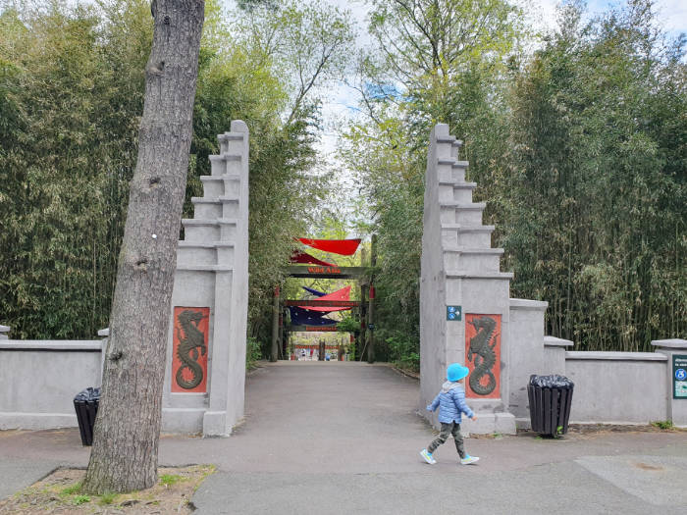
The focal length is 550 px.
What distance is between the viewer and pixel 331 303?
1955 cm

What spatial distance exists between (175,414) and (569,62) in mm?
8929

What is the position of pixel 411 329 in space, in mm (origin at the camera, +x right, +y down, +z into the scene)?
(2027, 2129, 16250)

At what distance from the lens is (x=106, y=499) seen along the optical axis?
4.52 meters

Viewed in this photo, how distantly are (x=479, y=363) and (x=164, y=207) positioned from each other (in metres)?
4.86

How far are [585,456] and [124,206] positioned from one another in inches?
319

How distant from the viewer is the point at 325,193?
17266mm

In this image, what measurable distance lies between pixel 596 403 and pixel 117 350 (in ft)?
22.9

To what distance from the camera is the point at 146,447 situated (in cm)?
490

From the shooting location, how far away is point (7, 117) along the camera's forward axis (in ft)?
29.9

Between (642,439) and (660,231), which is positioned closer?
(642,439)

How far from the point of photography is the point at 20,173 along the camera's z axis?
921 centimetres

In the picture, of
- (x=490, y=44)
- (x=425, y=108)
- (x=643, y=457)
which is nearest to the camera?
(x=643, y=457)

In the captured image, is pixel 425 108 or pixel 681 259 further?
pixel 425 108

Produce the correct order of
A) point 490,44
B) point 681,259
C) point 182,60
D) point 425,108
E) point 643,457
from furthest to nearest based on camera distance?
point 490,44, point 425,108, point 681,259, point 643,457, point 182,60

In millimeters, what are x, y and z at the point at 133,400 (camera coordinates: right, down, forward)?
(-1861, 1272, 4855)

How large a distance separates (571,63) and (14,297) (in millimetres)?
10633

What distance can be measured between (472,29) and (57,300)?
15.5m

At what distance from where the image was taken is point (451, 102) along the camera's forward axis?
13516 mm

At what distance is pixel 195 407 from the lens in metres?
7.62

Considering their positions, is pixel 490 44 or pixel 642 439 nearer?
pixel 642 439

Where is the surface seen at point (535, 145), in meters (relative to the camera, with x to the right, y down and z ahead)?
(3.64, -2.12, 10.38)

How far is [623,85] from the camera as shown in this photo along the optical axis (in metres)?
9.70
